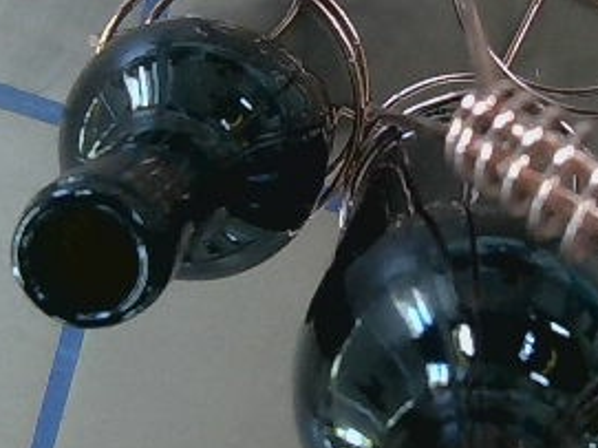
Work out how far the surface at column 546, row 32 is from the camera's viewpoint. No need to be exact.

Somewhere near 16 inches.

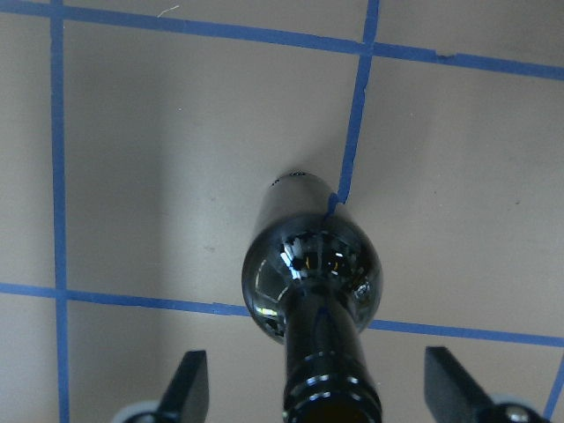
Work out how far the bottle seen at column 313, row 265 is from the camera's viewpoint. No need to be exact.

Somewhere near 7 inches.

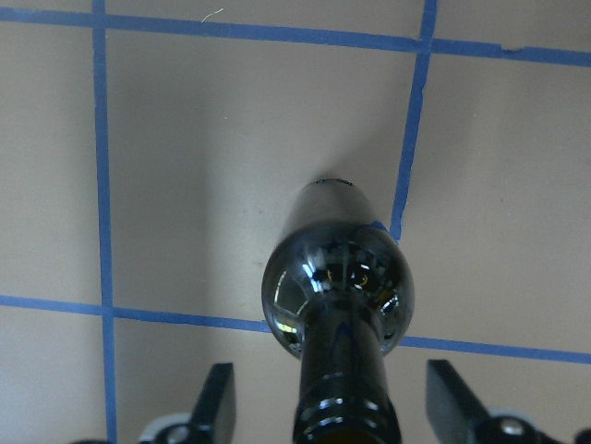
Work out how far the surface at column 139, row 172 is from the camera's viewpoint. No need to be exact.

Somewhere near 14 inches.

